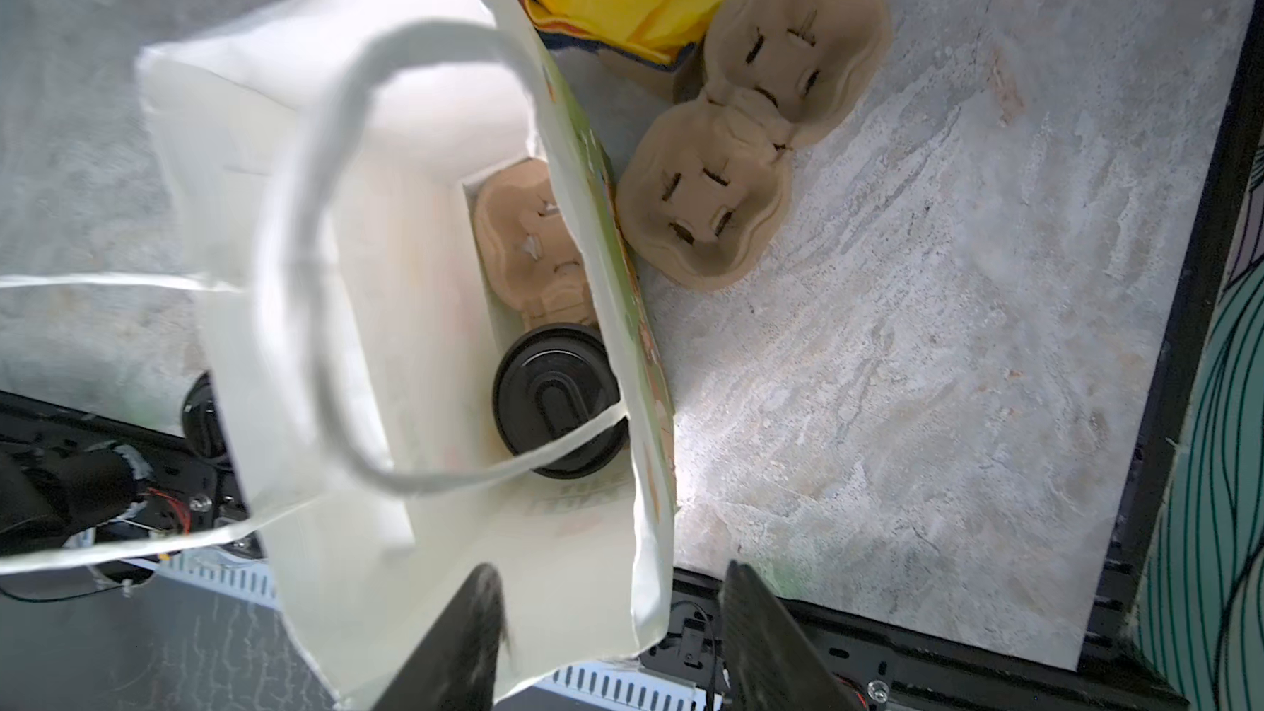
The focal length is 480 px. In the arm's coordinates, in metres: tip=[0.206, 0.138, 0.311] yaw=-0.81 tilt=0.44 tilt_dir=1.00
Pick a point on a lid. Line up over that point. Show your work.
Lid: at (555, 386)
Where the gripper would land: (644, 373)
Gap right in the picture ~ -0.052 m
Gap up in the picture ~ 0.007 m (measured in the arm's xy plane; from this camera angle, the point appears below the landing spot)
Picture right, in the arm's axes = (cos(yaw), sin(yaw)) = (cos(-0.81), sin(-0.81)) = (0.689, -0.724)
Picture up, in the arm's axes = (-sin(yaw), cos(yaw)) = (0.724, 0.689)
Move = gap right * picture right + gap up * picture up = -0.052 * (0.689, -0.724) + 0.007 * (0.724, 0.689) = (-0.031, 0.042) m
Goal = tip + move = (0.206, 0.138) + (-0.031, 0.042) = (0.175, 0.180) m
Length of the move = sqrt((-0.031)**2 + 0.042**2) = 0.052 m
Lined up before the move (within 0.02 m)? 0.052 >= 0.02, so no
